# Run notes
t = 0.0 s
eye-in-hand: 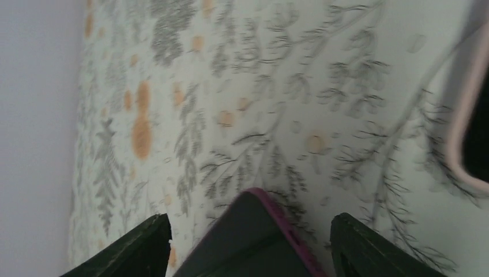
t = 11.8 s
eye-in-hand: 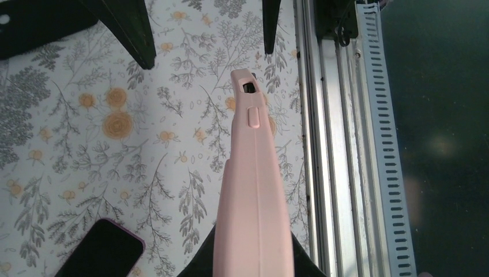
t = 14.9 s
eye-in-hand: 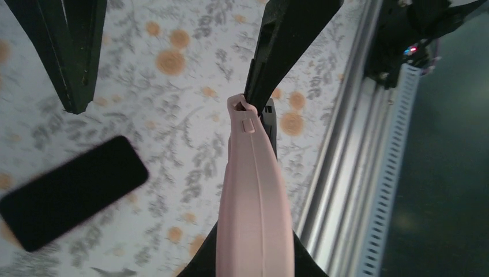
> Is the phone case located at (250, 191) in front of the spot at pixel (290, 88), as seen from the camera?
Yep.
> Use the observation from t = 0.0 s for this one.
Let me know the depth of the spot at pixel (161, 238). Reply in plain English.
The depth at the spot at pixel (161, 238) is 8.6 centimeters.
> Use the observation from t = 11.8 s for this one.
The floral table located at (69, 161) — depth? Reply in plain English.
Relative to the camera, the floral table located at (69, 161) sits at a depth of 32.4 centimeters.
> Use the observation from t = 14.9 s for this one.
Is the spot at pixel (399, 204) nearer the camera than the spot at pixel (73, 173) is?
Nope.
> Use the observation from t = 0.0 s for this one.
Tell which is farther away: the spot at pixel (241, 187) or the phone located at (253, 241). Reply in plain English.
Of the spot at pixel (241, 187) and the phone located at (253, 241), the one with the larger depth is the spot at pixel (241, 187).
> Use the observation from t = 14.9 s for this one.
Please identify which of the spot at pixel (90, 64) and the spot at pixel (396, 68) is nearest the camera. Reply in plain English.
For the spot at pixel (90, 64) versus the spot at pixel (396, 68), closer to the camera is the spot at pixel (90, 64).
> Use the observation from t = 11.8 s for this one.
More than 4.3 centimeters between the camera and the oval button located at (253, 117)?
Yep.
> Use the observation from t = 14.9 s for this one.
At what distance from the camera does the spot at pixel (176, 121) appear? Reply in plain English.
From where the picture was taken, the spot at pixel (176, 121) is about 34.3 centimeters away.
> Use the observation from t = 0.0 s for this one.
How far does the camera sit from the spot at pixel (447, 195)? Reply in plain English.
Measured from the camera, the spot at pixel (447, 195) is 8.8 centimeters away.
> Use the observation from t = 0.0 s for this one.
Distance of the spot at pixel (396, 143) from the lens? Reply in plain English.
From the lens, the spot at pixel (396, 143) is about 9.9 centimeters away.
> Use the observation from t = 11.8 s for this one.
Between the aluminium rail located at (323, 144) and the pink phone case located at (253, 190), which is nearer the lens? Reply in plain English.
Of the pink phone case located at (253, 190) and the aluminium rail located at (323, 144), the shallower in depth is the pink phone case.
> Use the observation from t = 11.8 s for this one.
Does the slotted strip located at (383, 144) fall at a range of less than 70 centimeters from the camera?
Yep.
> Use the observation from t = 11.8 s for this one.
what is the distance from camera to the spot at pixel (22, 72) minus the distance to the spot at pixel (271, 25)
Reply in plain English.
Along the optical axis, the spot at pixel (22, 72) is offset behind the spot at pixel (271, 25) by 20.0 centimeters.
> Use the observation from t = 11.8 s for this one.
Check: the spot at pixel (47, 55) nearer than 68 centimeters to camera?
Yep.
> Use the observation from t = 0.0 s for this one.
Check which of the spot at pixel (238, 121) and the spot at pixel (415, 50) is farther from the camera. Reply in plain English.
Ranking the spot at pixel (238, 121) and the spot at pixel (415, 50) by depth, the farther comes out as the spot at pixel (238, 121).
